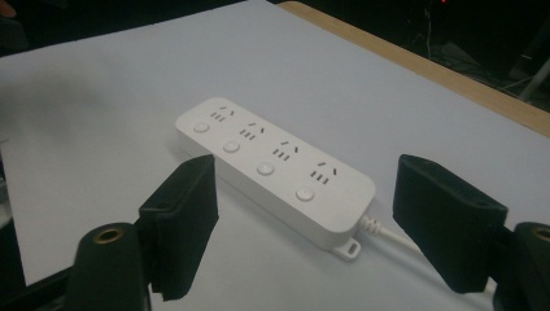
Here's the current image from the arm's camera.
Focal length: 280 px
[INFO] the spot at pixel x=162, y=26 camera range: 523mm.
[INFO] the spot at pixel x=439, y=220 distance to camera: 79mm.
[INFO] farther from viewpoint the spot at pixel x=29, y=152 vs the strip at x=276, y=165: The spot at pixel x=29, y=152.
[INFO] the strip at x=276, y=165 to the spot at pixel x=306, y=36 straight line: 349mm.
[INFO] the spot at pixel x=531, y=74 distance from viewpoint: 1518mm.
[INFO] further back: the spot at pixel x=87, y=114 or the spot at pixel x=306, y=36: The spot at pixel x=306, y=36.
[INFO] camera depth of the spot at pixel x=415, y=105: 373mm.
